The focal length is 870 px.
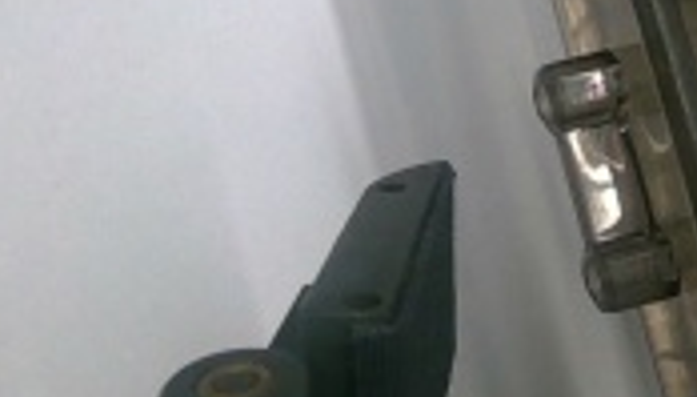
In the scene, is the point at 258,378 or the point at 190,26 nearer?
the point at 258,378

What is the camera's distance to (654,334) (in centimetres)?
16.5

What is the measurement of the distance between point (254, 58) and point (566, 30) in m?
0.062

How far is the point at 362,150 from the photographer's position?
166 mm

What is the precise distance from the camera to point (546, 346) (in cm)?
16.3

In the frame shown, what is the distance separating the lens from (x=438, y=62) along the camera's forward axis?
0.169 meters

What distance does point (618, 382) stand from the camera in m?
0.163

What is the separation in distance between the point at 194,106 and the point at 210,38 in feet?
0.043

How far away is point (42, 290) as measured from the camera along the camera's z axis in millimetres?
159

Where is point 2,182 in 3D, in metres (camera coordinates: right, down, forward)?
(-0.057, -0.003, 0.161)

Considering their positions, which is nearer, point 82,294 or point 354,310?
point 354,310

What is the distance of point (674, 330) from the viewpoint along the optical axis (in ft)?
0.534

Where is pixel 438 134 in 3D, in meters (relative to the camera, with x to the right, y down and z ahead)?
(0.018, -0.012, 0.168)

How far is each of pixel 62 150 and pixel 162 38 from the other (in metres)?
0.026

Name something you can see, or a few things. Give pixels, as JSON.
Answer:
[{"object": "small clear drawer handle", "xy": [602, 178]}]

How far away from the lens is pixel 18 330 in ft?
0.519

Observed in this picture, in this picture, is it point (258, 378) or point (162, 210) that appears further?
point (162, 210)
